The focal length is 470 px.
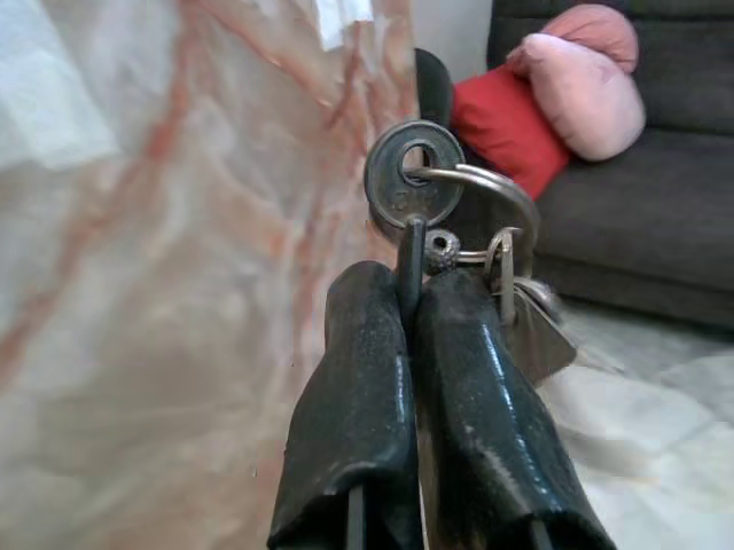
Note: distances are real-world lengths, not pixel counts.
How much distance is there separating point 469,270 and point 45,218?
18.0 cm

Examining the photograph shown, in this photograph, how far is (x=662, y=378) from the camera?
1.090 m

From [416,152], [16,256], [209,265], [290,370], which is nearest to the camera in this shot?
[416,152]

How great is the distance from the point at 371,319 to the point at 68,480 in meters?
0.216

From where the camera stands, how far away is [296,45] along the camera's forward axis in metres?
0.328

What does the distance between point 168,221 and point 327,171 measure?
17.2cm

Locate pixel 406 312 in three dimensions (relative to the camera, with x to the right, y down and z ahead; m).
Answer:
(0.007, 0.007, 0.090)

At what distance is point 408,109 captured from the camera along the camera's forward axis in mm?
540

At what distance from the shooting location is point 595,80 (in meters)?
1.067

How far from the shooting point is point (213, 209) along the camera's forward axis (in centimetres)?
27.5

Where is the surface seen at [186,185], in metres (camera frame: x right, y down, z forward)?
(-0.102, -0.050, 0.254)

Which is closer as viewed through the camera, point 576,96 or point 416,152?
point 416,152

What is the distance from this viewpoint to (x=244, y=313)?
0.316 meters

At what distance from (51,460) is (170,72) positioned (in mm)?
192

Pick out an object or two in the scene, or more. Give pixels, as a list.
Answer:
- keys [460, 217]

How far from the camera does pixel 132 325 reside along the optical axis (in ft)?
0.769

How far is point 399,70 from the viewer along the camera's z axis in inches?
19.73

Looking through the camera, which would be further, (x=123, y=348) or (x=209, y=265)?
(x=209, y=265)
